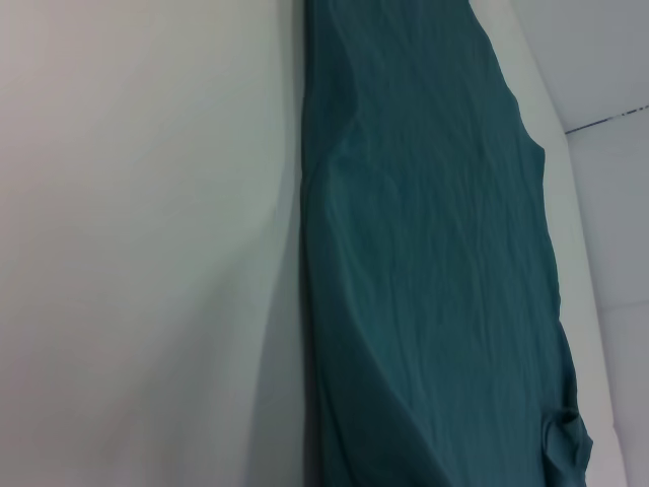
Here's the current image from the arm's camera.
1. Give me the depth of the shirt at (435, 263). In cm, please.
40.0 cm
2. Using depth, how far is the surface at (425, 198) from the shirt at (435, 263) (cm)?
4.6 cm
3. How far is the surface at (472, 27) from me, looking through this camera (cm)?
66.0 cm
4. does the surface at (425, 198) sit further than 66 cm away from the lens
no
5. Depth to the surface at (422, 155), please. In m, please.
0.432 m
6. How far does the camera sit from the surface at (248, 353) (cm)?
22.0 cm
